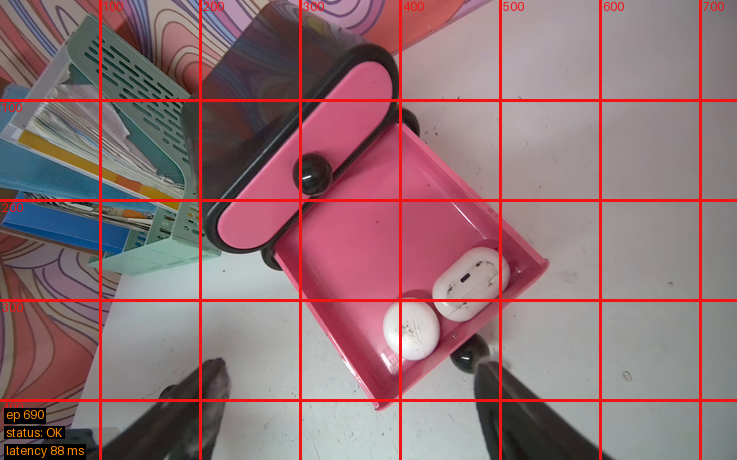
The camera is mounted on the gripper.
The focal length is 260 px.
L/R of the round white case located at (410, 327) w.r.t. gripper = right
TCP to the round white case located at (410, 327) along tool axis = 10.2 cm
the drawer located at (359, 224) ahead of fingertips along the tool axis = 18.1 cm
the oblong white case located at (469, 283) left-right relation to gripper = right
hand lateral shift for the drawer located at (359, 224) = 0.1 cm right
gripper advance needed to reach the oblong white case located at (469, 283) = 10.9 cm
